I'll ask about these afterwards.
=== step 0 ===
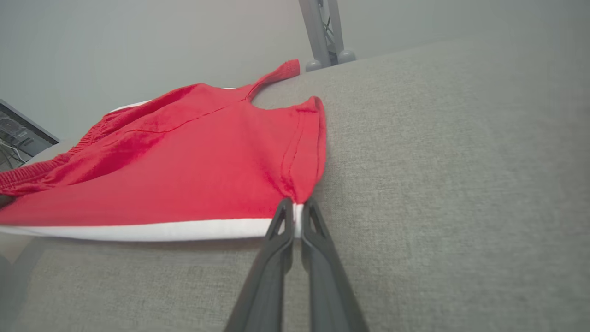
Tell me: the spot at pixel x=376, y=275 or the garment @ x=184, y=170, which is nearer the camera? The spot at pixel x=376, y=275
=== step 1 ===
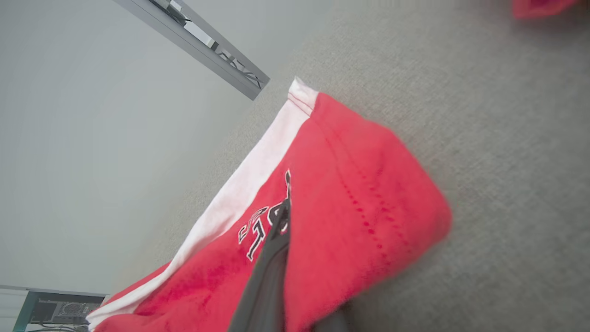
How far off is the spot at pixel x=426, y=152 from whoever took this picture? Roughly 4.5 inches
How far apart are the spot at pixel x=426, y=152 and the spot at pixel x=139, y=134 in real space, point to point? Roughly 24.9 inches
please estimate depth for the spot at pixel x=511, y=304 Roughly 2.9 inches
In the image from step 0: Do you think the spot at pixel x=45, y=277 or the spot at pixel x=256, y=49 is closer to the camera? The spot at pixel x=45, y=277
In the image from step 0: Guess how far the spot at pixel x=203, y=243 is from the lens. Roughly 6.3 inches
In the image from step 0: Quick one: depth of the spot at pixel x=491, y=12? Roughly 15.9 inches
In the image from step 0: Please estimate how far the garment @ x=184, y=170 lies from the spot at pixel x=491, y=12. Roughly 23.3 inches
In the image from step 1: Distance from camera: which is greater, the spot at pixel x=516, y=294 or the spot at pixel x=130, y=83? The spot at pixel x=130, y=83
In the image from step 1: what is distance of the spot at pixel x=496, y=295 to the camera Roughly 3.0 inches
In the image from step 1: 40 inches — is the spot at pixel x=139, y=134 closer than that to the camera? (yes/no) Yes
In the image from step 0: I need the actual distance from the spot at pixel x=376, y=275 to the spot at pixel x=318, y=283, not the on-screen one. Roughly 2.7 inches
